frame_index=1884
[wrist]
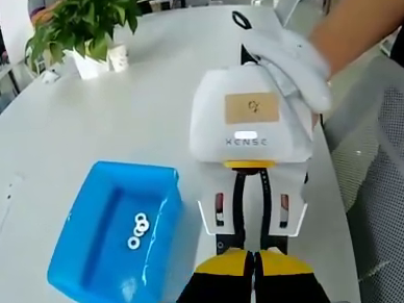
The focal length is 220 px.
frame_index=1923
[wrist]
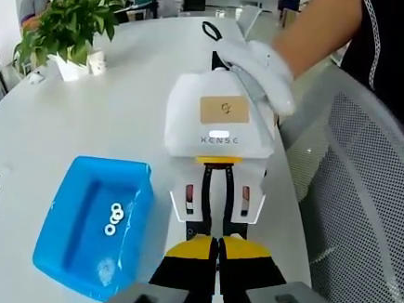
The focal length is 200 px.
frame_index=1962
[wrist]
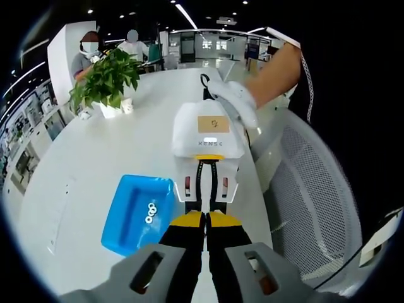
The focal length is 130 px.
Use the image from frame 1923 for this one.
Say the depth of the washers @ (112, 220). about 8.9 in
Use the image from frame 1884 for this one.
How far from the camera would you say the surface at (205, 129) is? about 4.2 in
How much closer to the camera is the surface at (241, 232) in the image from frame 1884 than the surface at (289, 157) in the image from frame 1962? 4.7 in
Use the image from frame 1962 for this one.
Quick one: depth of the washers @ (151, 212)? about 9.6 in
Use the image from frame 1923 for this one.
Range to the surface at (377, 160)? about 6.9 in
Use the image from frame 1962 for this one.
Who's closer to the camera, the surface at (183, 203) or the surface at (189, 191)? the surface at (189, 191)
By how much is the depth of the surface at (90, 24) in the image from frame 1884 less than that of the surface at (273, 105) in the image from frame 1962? 74.5 in
